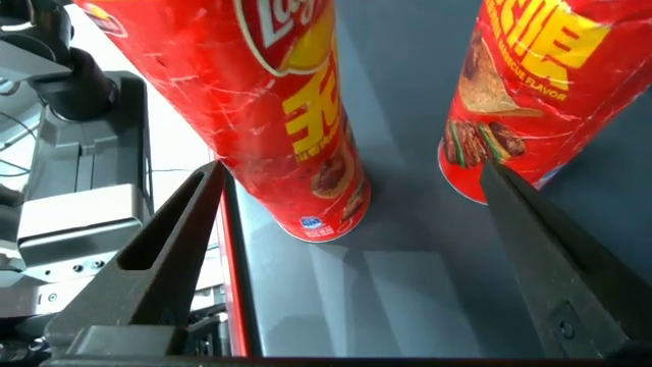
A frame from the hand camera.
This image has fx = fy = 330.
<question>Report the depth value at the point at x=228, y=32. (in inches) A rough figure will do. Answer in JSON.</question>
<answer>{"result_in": 3}</answer>
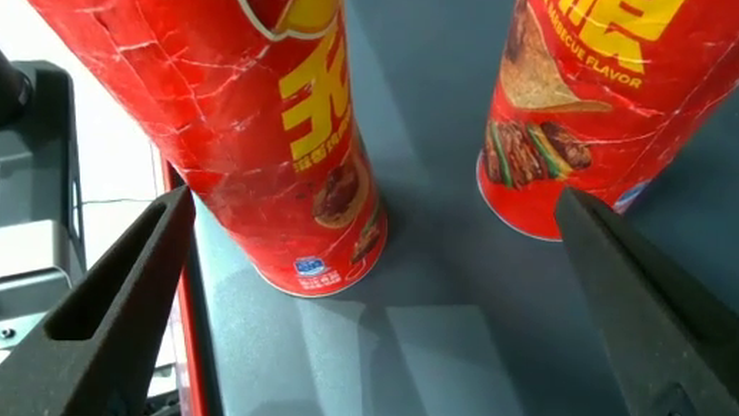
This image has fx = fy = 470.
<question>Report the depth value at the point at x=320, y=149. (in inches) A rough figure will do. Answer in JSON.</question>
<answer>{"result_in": 5}</answer>
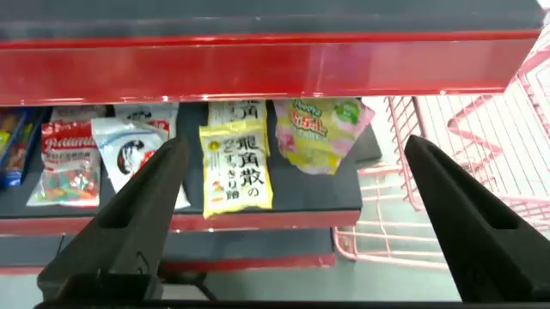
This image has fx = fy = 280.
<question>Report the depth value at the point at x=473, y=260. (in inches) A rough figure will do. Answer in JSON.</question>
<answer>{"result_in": 3}</answer>
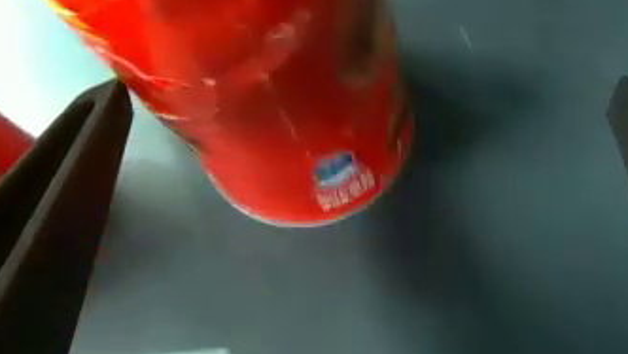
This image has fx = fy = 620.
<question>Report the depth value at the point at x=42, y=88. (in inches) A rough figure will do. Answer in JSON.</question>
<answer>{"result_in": 9}</answer>
